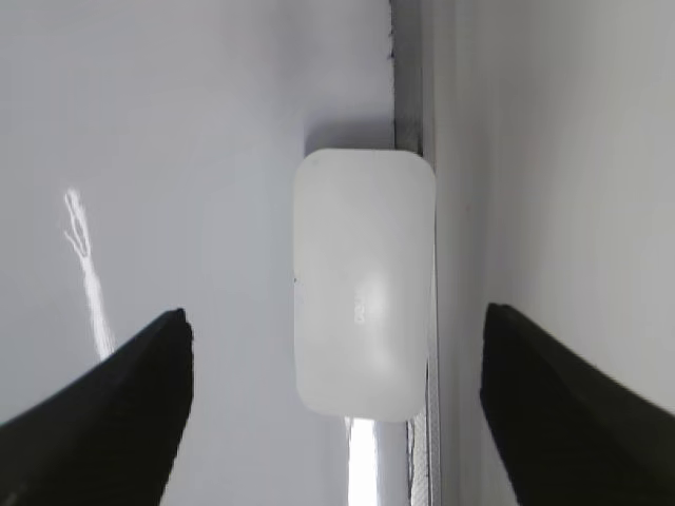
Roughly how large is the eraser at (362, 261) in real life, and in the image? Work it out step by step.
Real size ~ 13.2 cm
Opposite edges: (359, 417), (365, 149)
Size in pixels = sqrt((365 - 359)**2 + (417 - 149)**2) = 268 px
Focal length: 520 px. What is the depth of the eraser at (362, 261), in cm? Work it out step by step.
Distance from the camera = focal length * real size / size in pixels = 520 * 13.2 / 268 = 25.6 cm
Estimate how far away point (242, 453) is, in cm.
30.2
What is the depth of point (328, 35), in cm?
24.1
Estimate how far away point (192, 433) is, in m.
0.302
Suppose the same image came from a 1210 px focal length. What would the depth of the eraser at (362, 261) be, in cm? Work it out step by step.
Distance from the camera = focal length * real size / size in pixels = 1210 * 13.2 / 268 = 59.6 cm
